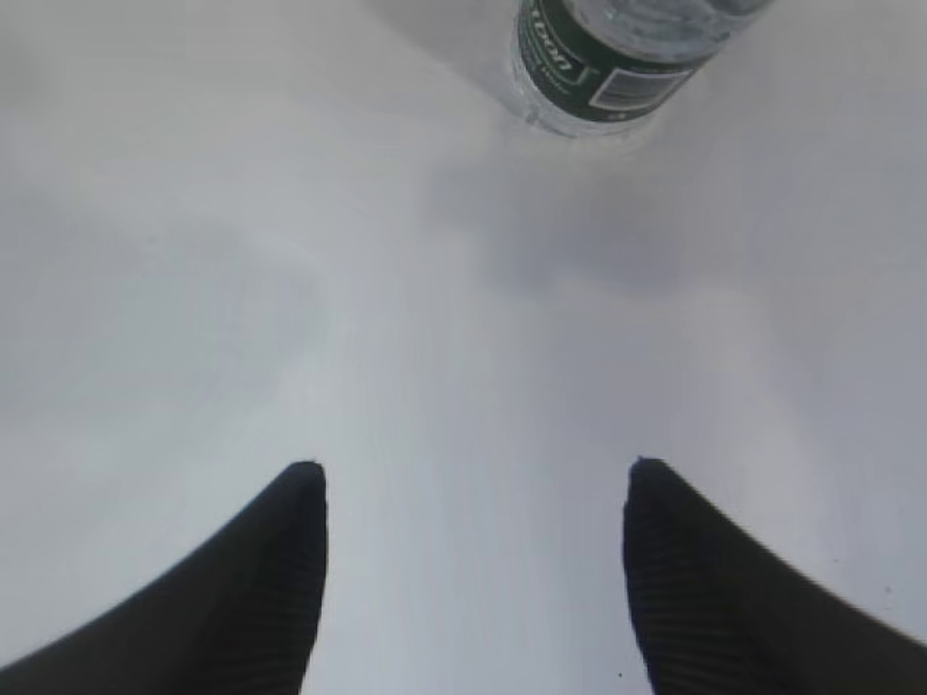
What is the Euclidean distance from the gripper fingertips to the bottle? 12.3 cm
